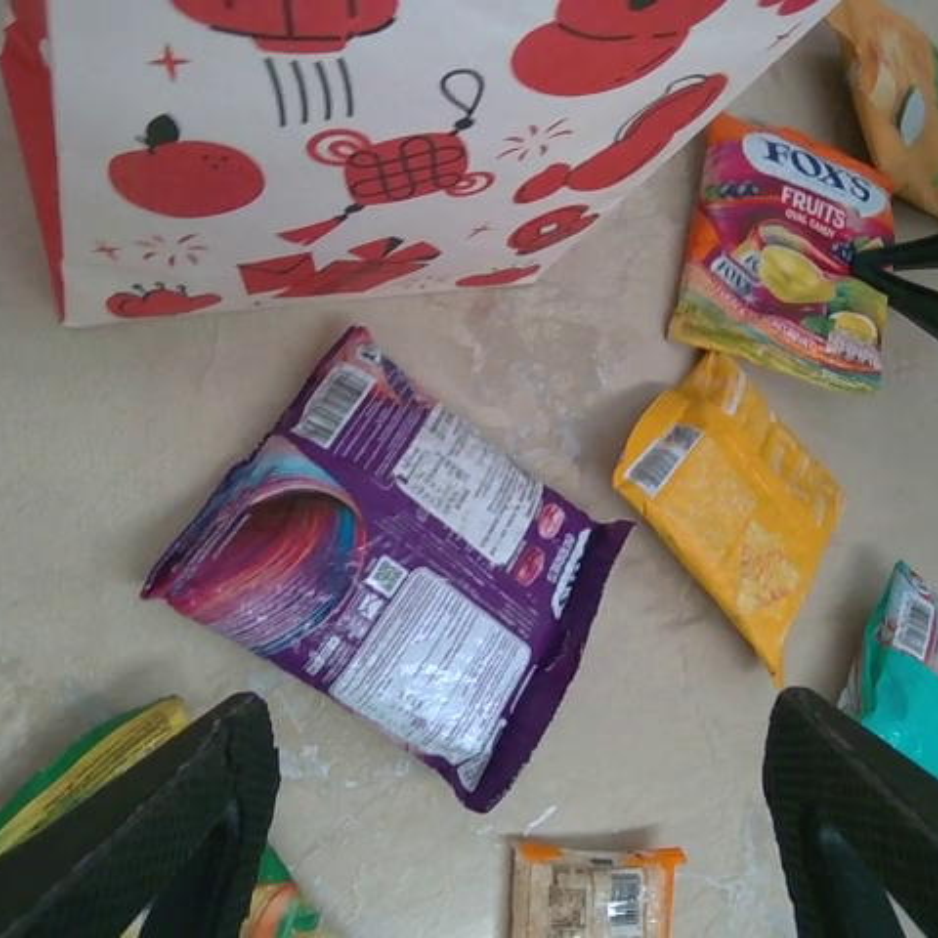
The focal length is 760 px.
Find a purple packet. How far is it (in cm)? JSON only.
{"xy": [391, 557], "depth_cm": 28.3}
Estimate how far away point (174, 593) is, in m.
0.26
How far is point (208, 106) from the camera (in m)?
0.17
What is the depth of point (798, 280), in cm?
43.9
